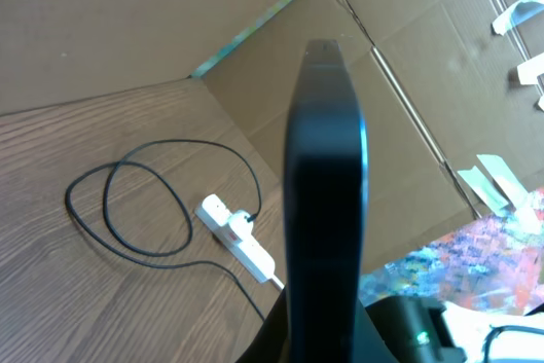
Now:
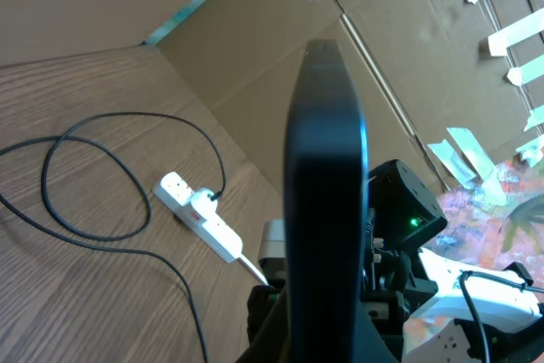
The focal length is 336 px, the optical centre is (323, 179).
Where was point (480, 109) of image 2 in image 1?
[511, 136]
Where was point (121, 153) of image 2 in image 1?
[169, 176]
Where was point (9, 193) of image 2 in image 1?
[78, 210]
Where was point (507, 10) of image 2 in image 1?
[536, 41]
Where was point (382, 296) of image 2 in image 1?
moved
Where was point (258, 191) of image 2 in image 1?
hidden
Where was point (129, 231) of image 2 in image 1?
[173, 249]
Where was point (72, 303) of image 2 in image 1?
[124, 312]
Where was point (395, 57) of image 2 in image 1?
[424, 86]
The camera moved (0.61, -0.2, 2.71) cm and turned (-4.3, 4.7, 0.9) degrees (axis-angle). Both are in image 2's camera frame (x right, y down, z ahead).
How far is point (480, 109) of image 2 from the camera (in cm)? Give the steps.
Match in image 1: (511, 136)
Lens distortion: small
Corrected for the turn = (511, 136) rotated by (4.3, -4.7, -0.9) degrees = (478, 110)
Disparity in x = 478 - 480 = -2 px, too small to triangulate
Depth ~ 92.6 cm
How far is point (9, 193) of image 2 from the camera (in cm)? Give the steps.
Match in image 1: (78, 210)
Lens distortion: small
Corrected for the turn = (78, 210) rotated by (4.3, -4.7, -0.9) degrees = (35, 190)
Disparity in x = 35 - 9 = 26 px
Pixels from centre = 35 - 323 = -288 px
Depth = (focal length * move right - pixels from centre * move ahead) / disparity = (336 * 0.61 - (-288) * 2.71) / 26 = (204.96 - (-780.48)) / 26 = 985.44 / 26 = 37.9 cm
